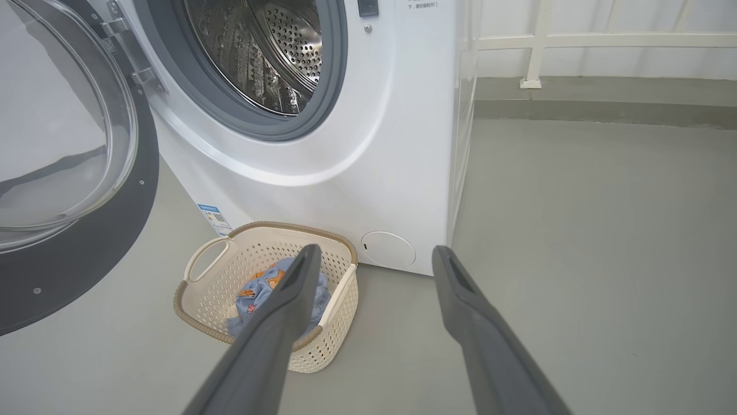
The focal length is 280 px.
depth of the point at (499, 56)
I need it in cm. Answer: 97.8
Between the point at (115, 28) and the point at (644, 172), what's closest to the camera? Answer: point at (115, 28)
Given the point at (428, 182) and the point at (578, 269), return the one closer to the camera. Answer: point at (428, 182)
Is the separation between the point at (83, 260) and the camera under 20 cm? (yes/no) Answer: no
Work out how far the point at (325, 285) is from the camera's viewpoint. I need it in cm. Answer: 49.8
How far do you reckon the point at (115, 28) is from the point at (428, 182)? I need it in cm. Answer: 50.1
